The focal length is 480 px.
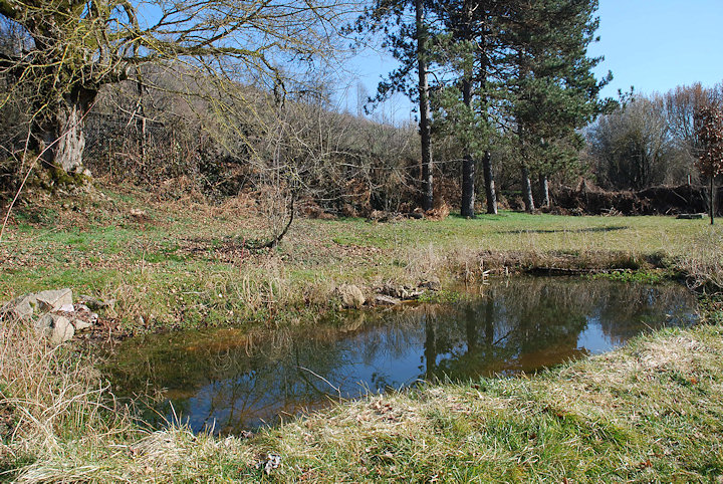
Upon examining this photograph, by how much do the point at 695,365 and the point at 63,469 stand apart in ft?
16.2

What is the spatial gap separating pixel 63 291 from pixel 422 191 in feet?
47.5

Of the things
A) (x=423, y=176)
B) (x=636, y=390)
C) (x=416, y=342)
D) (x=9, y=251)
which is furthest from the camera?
(x=423, y=176)

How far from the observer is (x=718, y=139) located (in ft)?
49.9

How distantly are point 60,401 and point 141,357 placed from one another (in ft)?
9.27

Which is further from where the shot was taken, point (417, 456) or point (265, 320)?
point (265, 320)

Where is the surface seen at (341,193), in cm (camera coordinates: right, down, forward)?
(-77, -191, 1859)

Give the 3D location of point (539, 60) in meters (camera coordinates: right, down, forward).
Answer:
(6.98, -7.10, 18.62)

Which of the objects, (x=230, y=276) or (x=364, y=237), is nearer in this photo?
(x=230, y=276)

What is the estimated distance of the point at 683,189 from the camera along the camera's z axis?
920 inches

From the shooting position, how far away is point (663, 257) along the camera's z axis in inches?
412

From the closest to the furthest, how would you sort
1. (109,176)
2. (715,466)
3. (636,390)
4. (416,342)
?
1. (715,466)
2. (636,390)
3. (416,342)
4. (109,176)

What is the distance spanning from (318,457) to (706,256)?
28.2ft

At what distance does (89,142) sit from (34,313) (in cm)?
1130

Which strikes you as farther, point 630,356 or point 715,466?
point 630,356

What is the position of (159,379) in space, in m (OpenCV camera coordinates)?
(-2.38, 1.61, 5.59)

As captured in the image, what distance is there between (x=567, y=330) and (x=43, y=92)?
12045 millimetres

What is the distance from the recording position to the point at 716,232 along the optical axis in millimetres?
10055

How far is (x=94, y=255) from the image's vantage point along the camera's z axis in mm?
8945

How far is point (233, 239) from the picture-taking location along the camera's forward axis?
10695 mm

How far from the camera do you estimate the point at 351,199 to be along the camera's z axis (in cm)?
1867

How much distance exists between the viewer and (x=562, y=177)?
28.0m

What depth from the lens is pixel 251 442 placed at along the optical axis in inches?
139
